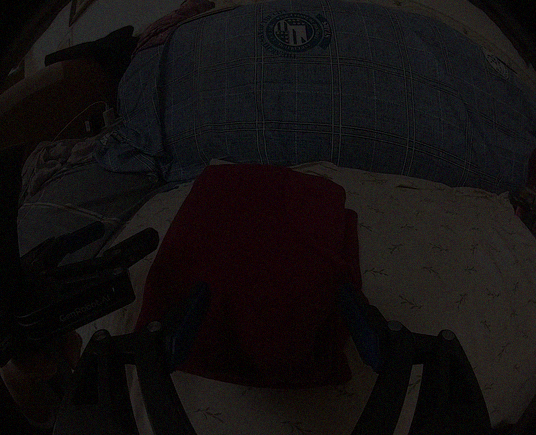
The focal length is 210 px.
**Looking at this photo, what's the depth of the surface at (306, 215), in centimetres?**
18

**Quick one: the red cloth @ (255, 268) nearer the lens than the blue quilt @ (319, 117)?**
Yes.

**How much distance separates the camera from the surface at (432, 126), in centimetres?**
28

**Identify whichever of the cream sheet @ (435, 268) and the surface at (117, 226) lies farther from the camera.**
surface at (117, 226)

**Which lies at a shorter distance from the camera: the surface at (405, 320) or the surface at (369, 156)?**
surface at (405, 320)

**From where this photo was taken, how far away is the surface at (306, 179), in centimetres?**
23

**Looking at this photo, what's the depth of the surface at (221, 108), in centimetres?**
38

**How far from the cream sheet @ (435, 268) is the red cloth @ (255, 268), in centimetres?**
20

